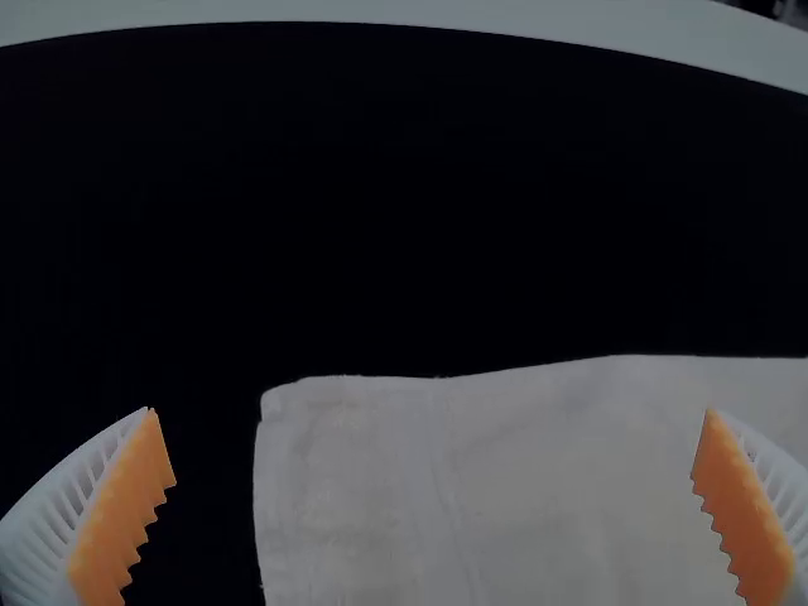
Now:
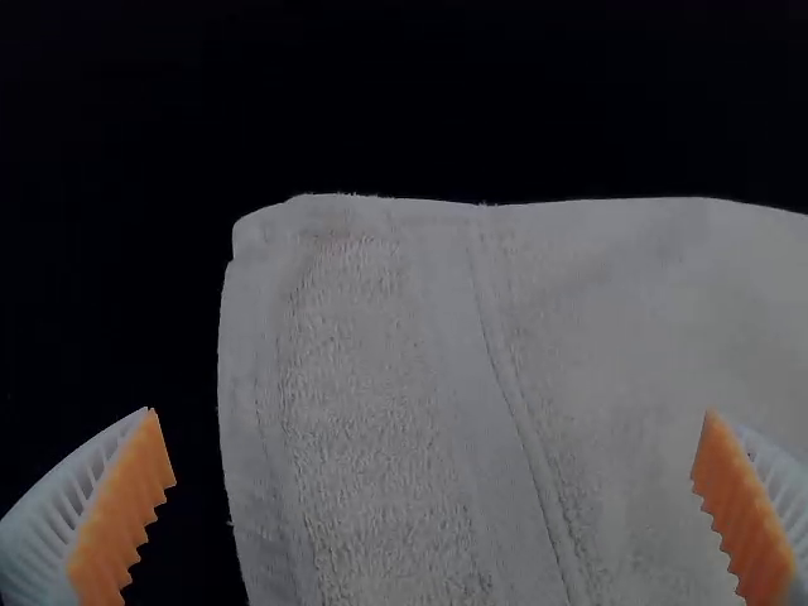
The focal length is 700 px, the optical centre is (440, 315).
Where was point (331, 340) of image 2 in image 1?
[328, 476]
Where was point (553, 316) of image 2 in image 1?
[484, 456]
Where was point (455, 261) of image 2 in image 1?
[414, 420]
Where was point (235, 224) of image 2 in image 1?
[261, 396]
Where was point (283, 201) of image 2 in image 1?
[294, 381]
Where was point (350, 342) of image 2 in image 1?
[341, 477]
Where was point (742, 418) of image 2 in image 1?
[634, 521]
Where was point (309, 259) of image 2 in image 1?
[313, 421]
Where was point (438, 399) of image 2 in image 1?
[400, 514]
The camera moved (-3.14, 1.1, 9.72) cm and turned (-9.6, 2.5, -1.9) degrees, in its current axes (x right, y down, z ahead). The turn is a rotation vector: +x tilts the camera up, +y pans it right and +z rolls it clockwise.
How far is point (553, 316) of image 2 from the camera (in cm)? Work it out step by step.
Match in image 1: (484, 456)
Lens distortion: small
With the camera's turn undone = (484, 456) rotated by (9.6, -2.5, 1.9) degrees = (450, 338)
Shift in x = 450 - 553 = -103 px
Pixels from centre = 450 - 440 = 10 px
Depth = (focal length × move right - pixels from centre × move ahead) / shift = (700 × (-3.14) - 10 × 9.72) / (-103) = (-2198 - 97.2) / (-103) = -2295.2 / (-103) = 22.3 cm
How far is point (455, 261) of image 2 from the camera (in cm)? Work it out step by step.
Match in image 1: (414, 420)
Lens distortion: small
With the camera's turn undone = (414, 420) rotated by (9.6, -2.5, 1.9) degrees = (382, 301)
Shift in x = 382 - 455 = -73 px
Pixels from centre = 382 - 440 = -58 px
Depth = (focal length × move right - pixels from centre × move ahead) / shift = (700 × (-3.14) - (-58) × 9.72) / (-73) = (-2198 - (-563.76)) / (-73) = -1634.24 / (-73) = 22.4 cm
